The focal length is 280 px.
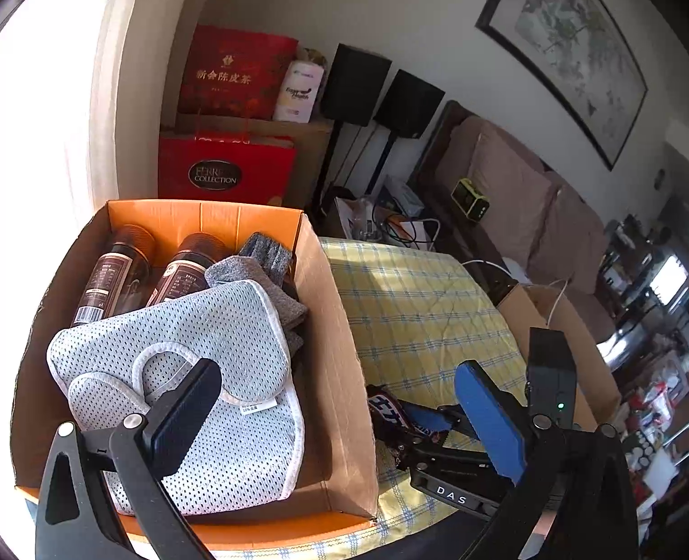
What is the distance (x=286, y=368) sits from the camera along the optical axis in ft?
0.665

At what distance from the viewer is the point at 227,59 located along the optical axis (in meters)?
0.398

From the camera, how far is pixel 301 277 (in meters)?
0.307

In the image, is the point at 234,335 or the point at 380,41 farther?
the point at 380,41

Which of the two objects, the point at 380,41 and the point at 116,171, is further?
the point at 380,41

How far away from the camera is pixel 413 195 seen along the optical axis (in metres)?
1.037

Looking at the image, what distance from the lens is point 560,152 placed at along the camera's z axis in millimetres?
1152

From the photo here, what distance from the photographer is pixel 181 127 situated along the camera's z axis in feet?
1.500

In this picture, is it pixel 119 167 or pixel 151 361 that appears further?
pixel 119 167

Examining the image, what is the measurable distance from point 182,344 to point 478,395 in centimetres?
18.1

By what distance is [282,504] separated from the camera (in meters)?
0.169

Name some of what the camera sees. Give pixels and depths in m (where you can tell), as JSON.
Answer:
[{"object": "orange cardboard box", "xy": [339, 351], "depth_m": 0.213}, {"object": "pale curtain", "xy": [112, 102]}, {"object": "grey knitted cloth", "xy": [267, 270]}]

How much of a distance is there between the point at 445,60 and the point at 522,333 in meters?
1.023

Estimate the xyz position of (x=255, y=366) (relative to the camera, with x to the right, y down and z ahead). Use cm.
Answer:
(-6.6, 6.5, 19.5)

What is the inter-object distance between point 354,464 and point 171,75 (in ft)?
2.234

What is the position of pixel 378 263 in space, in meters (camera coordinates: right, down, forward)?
(0.055, -0.027, 0.444)

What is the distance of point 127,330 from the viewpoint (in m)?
0.144

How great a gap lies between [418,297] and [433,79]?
0.947m
